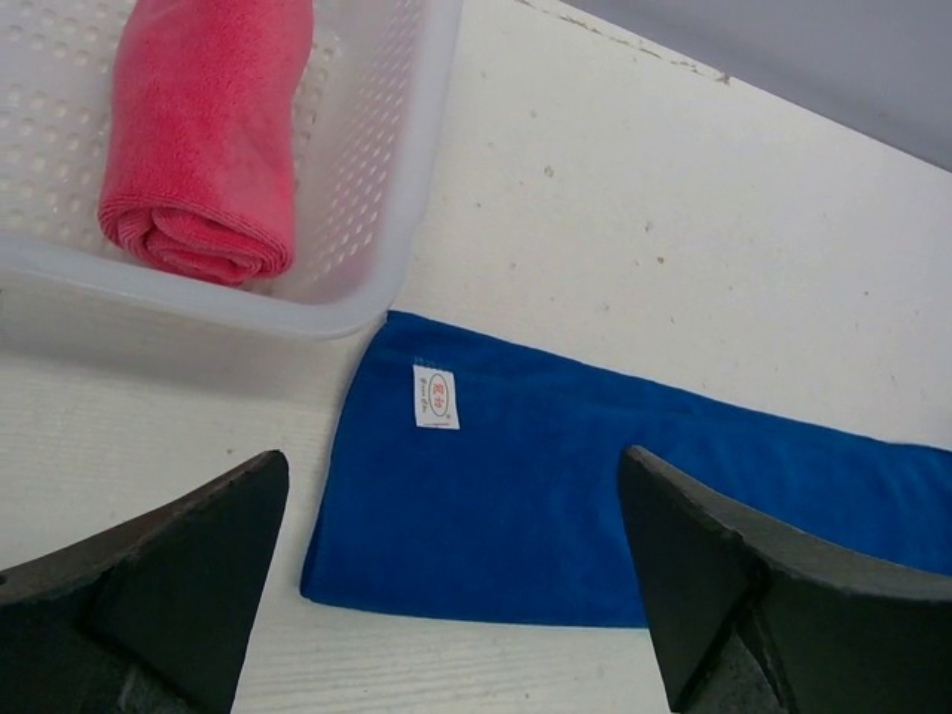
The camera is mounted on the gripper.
side-to-side offset of the white basket located at <372, 92> from fingertips Answer: Estimate: 49 millimetres to the left.
Nearest to the fingers out of the blue towel located at <487, 519> and the pink towel located at <197, 200>? Answer: The closer one is the pink towel.
Looking at this photo, what's the depth of the white basket located at <372, 92>? Answer: Roughly 302 millimetres from the viewpoint.
